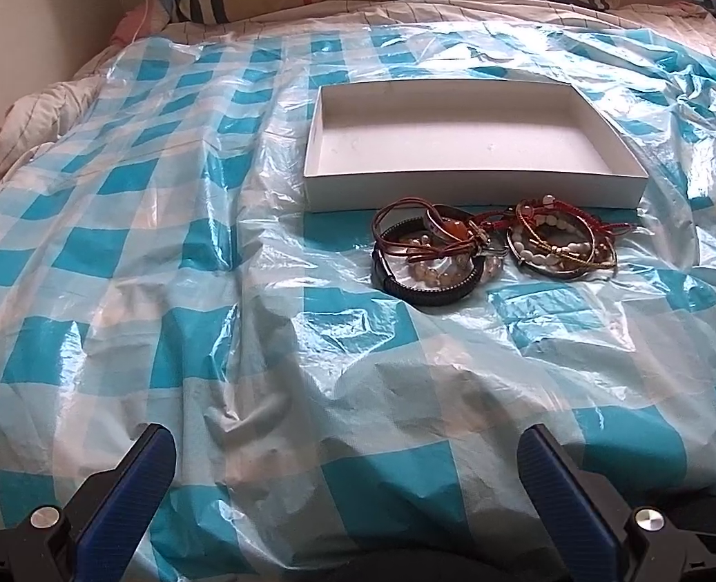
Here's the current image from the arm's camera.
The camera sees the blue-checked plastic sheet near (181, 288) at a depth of 11 inches.
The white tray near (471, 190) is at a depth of 12 inches.
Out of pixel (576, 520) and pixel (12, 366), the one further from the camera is pixel (12, 366).
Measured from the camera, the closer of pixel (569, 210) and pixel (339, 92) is pixel (569, 210).
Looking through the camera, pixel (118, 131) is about 20 inches away.
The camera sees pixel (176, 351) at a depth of 9 inches.
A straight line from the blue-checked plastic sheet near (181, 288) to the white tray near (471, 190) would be 9 inches long.
